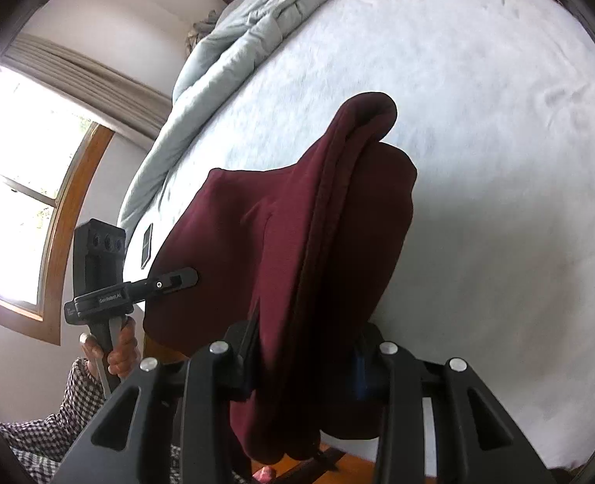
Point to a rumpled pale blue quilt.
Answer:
(225, 48)

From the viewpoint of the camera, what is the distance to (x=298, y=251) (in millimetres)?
88

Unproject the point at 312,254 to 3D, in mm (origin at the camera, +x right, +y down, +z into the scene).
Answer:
(6, 4, 86)

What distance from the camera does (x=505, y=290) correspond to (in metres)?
0.147

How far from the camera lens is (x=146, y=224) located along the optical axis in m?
0.794

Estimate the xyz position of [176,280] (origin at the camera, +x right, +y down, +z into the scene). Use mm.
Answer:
(-103, 32, 183)

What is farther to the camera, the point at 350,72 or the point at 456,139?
the point at 350,72

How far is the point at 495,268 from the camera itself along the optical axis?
0.521 ft

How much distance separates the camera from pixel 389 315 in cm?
21.4

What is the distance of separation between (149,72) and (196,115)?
114.8 cm

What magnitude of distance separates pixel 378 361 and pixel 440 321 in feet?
0.487

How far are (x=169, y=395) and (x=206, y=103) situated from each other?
935mm

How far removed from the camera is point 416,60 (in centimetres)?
29.2

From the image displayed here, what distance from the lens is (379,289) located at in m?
0.095

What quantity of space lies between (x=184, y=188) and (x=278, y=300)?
2.262ft

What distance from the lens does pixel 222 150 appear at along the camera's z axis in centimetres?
59.1

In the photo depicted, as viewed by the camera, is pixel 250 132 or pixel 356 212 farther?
pixel 250 132

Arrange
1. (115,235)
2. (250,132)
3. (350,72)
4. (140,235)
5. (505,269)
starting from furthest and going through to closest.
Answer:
(140,235)
(250,132)
(350,72)
(115,235)
(505,269)
